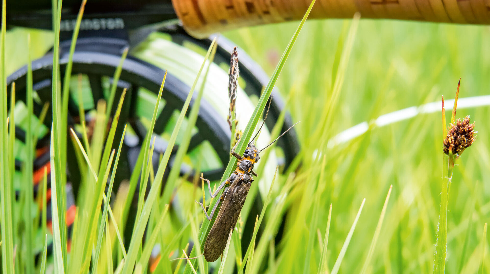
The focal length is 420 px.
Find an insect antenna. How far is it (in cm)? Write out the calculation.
Pixel: (264, 120)
Endpoints: (249, 145), (273, 94)
Size in pixels = √((273 − 249)² + (145 − 94)²) = 56 px
True size ≈ 1.7 cm
Distance = focal length × true size / size in pixels = 420 × 1.7 / 56 = 12.8 cm
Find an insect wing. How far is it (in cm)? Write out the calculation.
Pixel: (226, 220)
Endpoints: (208, 261), (241, 182)
Size in pixels = √((241 − 208)² + (261 − 182)²) = 86 px
True size ≈ 2.7 cm
Distance = focal length × true size / size in pixels = 420 × 2.7 / 86 = 13.2 cm
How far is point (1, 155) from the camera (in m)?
0.12
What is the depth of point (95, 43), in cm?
18.3
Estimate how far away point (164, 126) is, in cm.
17.4
